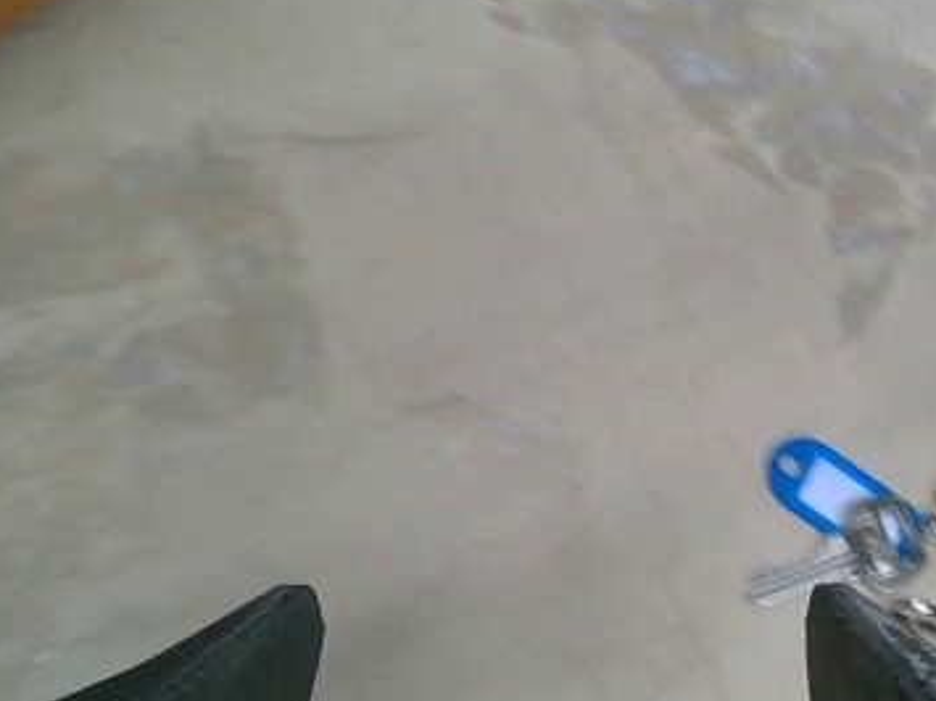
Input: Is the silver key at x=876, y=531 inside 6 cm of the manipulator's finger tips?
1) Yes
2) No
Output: 2
